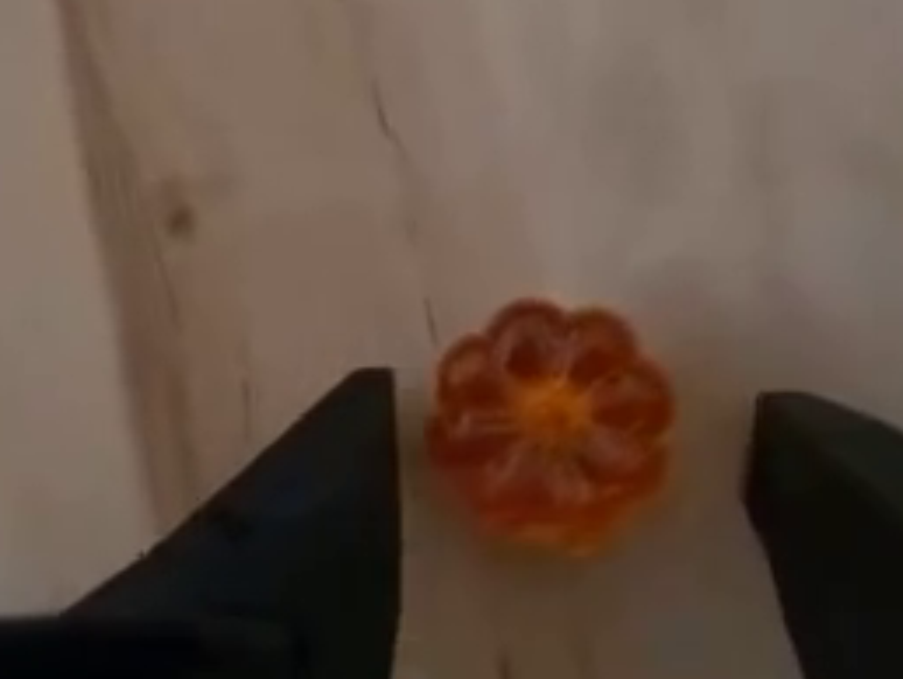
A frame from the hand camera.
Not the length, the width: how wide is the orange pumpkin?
2.1 cm
